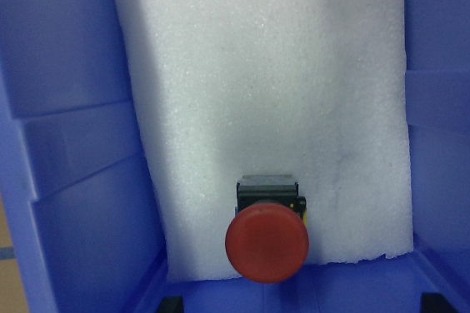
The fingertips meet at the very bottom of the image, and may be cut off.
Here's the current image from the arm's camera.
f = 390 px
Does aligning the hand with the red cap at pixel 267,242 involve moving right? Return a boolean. false
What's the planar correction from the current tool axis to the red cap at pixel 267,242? 1.3 cm to the left; 2.1 cm up
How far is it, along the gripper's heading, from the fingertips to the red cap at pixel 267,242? approximately 1.6 cm
